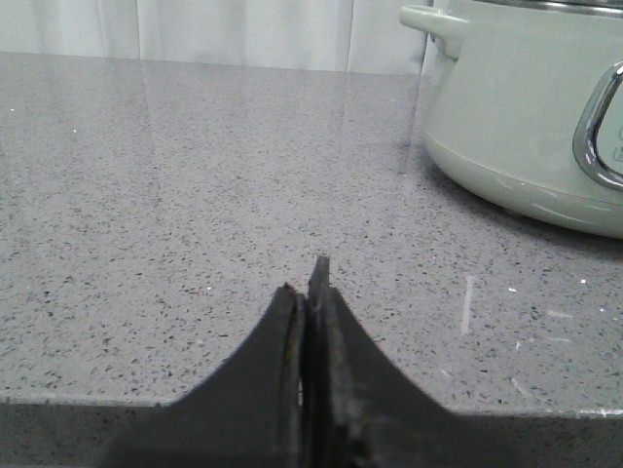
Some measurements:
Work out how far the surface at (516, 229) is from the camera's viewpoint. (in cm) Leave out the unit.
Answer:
31.4
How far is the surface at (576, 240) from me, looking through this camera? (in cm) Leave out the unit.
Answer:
30.4
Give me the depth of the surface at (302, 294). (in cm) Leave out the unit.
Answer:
12.3
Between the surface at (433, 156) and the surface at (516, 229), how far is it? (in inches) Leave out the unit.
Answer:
3.2
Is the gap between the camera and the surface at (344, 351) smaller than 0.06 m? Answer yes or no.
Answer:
No.
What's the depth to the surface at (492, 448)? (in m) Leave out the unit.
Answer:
0.058
